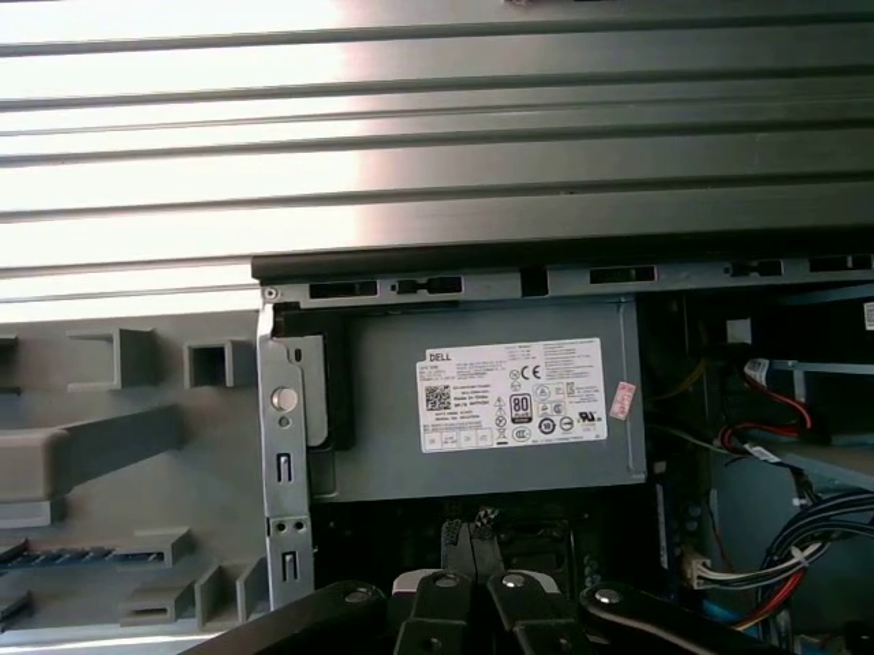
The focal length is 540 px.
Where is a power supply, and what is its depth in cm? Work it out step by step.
Position in the image: (480, 410)
Endpoints: (355, 403), (621, 390)
Apparent span = √((621 - 355)² + (403 - 390)²) = 266 px
True span ≈ 11.0 cm
Depth = focal length × true span / apparent span = 540 × 11.0 / 266 = 22.3 cm
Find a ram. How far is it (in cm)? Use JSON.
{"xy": [62, 556], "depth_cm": 35.9}
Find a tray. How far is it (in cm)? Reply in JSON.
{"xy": [124, 450], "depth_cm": 30.4}
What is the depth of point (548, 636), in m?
0.083
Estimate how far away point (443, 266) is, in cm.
21.3
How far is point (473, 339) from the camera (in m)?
0.224
